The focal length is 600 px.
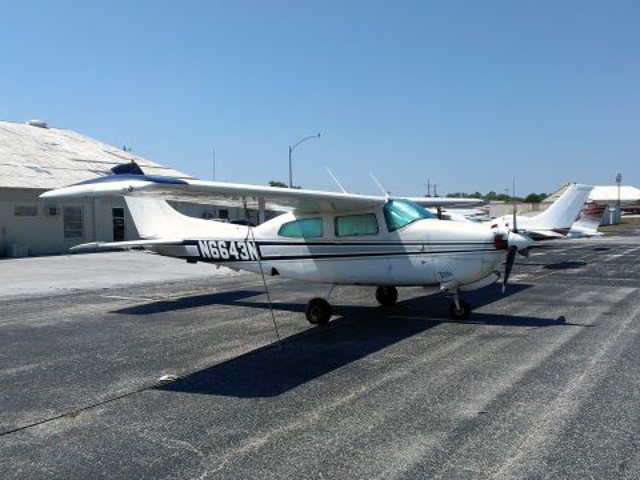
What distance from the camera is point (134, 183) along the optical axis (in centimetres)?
748

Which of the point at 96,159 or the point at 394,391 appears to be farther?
the point at 96,159

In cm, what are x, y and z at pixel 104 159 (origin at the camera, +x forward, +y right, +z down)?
(4165, -1459, -547)

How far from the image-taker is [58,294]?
50.5 feet

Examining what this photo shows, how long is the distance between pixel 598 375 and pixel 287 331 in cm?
499

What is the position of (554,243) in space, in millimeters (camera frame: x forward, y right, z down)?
(35358, 14018, 204)

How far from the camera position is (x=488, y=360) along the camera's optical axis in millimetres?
7536

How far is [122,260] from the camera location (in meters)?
26.4

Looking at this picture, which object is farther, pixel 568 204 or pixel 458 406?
pixel 568 204

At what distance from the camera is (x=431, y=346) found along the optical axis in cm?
851

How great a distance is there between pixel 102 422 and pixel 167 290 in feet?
34.1

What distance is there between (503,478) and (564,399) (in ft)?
6.68

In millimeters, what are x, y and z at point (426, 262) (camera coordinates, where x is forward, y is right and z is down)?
(10209, 1816, 378)

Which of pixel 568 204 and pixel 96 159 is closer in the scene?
pixel 568 204

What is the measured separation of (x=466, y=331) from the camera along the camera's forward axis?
9556 mm

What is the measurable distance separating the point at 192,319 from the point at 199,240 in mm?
1992

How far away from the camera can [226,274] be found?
20.1 m

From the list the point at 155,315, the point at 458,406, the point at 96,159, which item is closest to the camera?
the point at 458,406

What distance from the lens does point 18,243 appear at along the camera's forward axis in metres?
30.2

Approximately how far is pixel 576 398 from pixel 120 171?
7106 mm

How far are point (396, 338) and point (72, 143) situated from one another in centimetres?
4004

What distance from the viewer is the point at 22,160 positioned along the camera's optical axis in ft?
115

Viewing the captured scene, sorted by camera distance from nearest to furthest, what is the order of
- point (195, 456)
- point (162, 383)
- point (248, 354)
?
point (195, 456) → point (162, 383) → point (248, 354)
